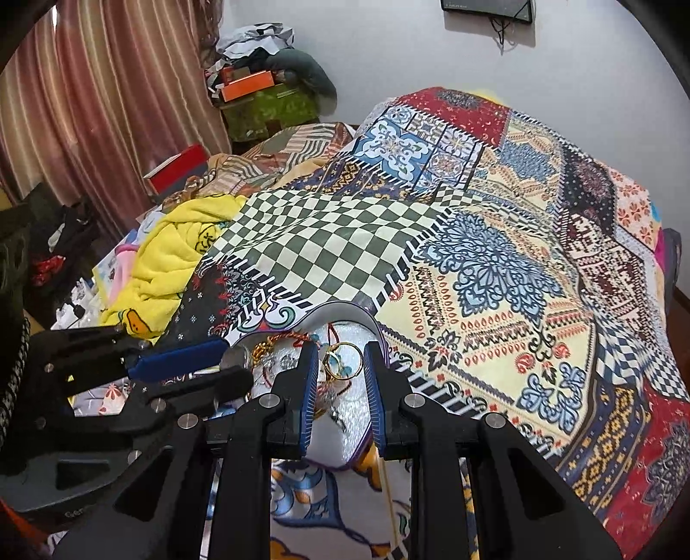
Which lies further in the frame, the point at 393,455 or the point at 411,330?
the point at 411,330

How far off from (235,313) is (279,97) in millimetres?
1453

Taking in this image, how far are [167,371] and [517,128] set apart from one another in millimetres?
687

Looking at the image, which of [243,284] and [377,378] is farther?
[243,284]

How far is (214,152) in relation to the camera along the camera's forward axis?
146.2 centimetres

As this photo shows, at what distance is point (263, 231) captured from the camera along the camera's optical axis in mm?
302

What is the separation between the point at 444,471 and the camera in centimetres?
4.9

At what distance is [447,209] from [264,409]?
23.1 cm

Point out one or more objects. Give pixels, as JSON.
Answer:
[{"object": "thin gold ring", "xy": [346, 366]}]

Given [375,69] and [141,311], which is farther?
[375,69]

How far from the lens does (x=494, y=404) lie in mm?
127

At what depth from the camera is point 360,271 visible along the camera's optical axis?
205mm

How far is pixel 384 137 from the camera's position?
1.367 ft

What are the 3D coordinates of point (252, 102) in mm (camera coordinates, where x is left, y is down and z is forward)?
(445, -969, 1126)

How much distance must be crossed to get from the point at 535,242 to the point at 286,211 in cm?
29.1

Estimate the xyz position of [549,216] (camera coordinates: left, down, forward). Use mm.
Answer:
(-356, -113, 330)

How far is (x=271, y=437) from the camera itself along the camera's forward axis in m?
0.065

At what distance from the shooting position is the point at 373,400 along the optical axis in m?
0.084
